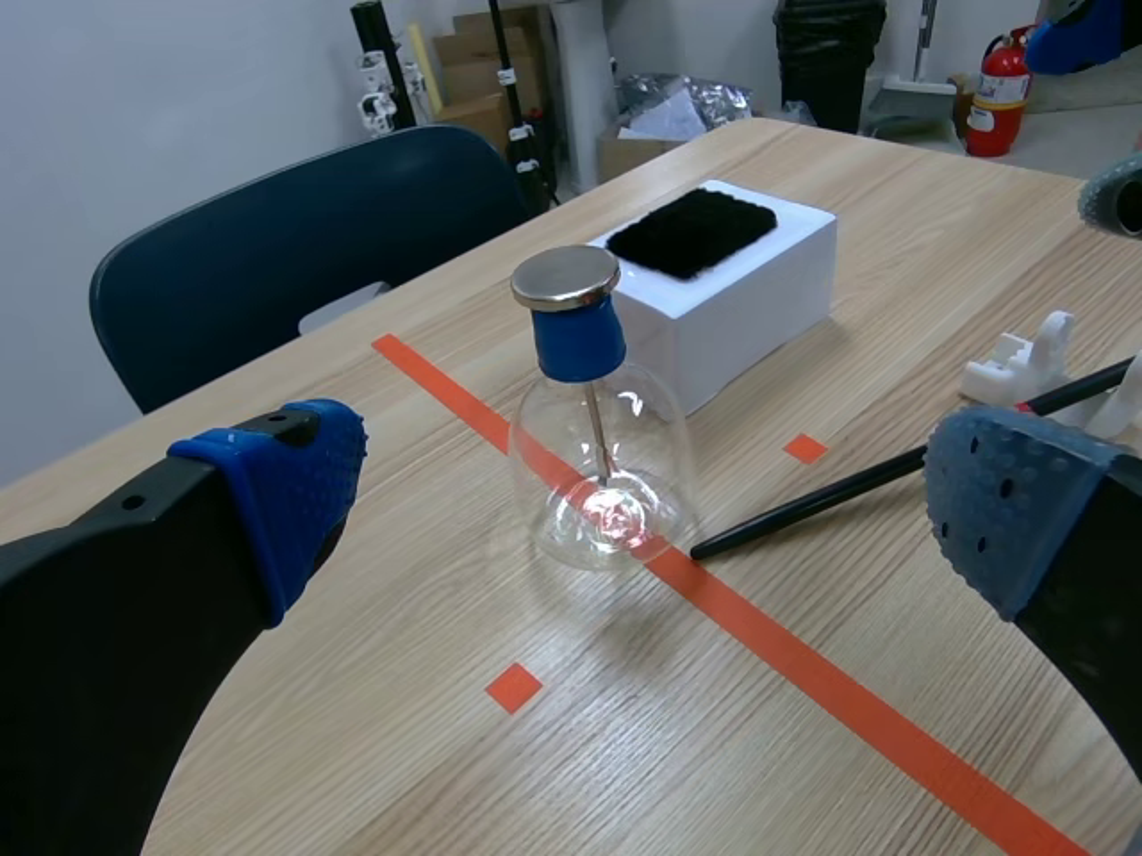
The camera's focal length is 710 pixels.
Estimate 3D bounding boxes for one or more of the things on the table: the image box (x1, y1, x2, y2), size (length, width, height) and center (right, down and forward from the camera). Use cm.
clear glass bottle: [509, 246, 696, 571], [8.6, 5.7, 15.4], [1.1, 0.2, 33.5] cm

